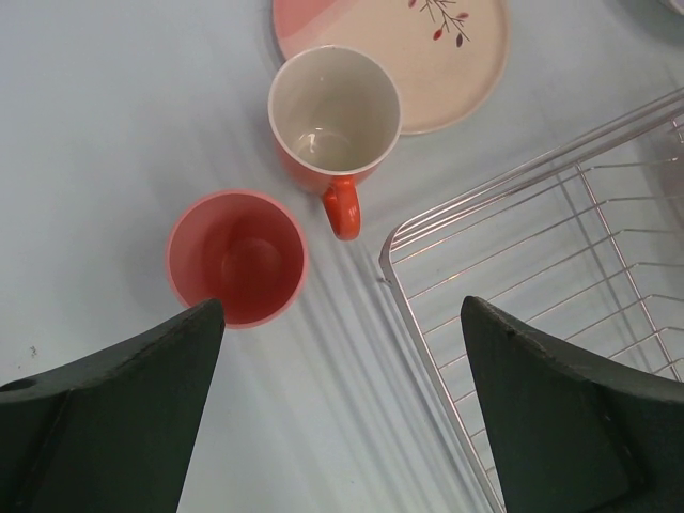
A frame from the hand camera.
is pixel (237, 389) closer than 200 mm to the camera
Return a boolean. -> false
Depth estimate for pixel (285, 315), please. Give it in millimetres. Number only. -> 335
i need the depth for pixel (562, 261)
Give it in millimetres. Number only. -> 371
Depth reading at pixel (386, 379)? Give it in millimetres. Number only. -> 341
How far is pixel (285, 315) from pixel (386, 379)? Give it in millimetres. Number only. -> 97
